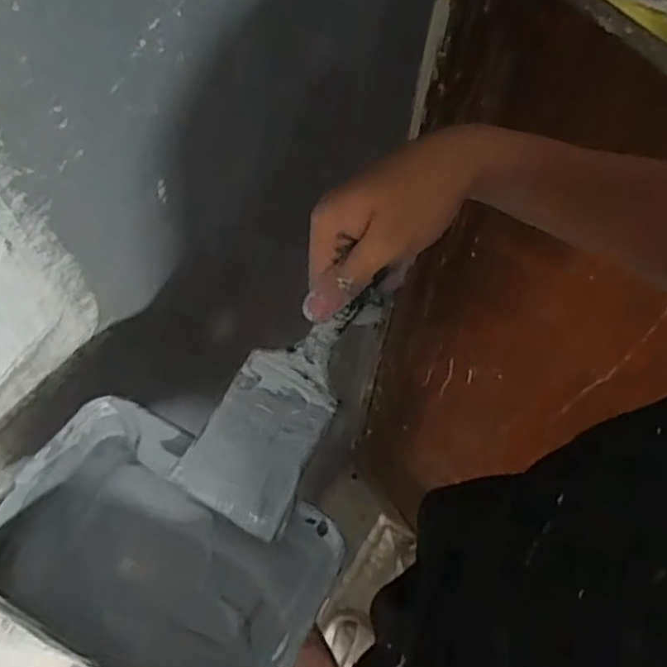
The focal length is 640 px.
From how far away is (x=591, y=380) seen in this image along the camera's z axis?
85.2 centimetres

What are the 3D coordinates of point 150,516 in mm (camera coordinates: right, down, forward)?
(-105, 103, 392)

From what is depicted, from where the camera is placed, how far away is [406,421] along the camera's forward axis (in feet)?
5.427

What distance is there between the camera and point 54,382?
41.4 centimetres

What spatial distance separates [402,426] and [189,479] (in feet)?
4.417

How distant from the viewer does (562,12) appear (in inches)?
22.72

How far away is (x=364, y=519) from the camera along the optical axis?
7.976ft

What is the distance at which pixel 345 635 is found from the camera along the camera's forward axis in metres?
1.363

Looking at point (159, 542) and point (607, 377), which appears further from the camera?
point (607, 377)

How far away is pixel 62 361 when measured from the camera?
0.409m

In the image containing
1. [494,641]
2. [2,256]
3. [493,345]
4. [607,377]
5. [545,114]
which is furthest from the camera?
[493,345]

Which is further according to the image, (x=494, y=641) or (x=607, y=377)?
(x=607, y=377)

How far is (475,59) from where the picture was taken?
700 mm

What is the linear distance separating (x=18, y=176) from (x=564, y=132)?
594 millimetres

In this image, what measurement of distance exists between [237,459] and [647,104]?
520mm

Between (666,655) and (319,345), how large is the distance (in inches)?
10.95

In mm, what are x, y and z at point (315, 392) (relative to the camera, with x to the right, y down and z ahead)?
(-10, 32, 378)

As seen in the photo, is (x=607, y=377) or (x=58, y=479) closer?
(x=58, y=479)

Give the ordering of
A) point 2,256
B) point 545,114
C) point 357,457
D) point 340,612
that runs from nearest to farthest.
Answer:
1. point 2,256
2. point 545,114
3. point 340,612
4. point 357,457

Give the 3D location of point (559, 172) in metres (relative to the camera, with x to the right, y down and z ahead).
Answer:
(0.138, -0.099, 0.372)

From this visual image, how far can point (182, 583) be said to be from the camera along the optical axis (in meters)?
0.380

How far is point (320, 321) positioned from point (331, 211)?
6.7cm

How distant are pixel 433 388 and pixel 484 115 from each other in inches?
29.06
